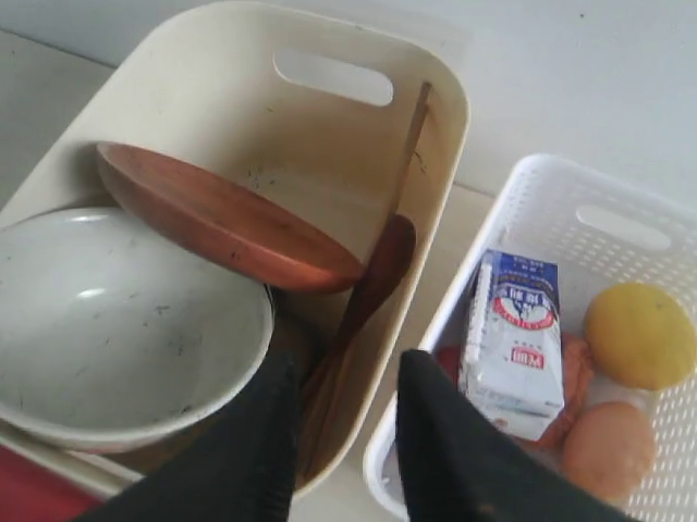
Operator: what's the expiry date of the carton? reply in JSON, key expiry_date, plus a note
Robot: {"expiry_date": null, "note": "can't tell from the photo, no readable date on the carton"}
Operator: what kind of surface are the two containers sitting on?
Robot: They're on a plain, light-coloured flat surface.
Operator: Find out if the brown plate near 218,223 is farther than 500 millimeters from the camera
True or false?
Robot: False
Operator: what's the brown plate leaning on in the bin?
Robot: It's resting against the white bowl, inside the cream bin.
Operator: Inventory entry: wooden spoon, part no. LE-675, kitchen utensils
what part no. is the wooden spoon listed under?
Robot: The wooden spoon is listed under part no. LE-675.
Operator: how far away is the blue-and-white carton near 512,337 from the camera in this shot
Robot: It's 283 millimeters away.
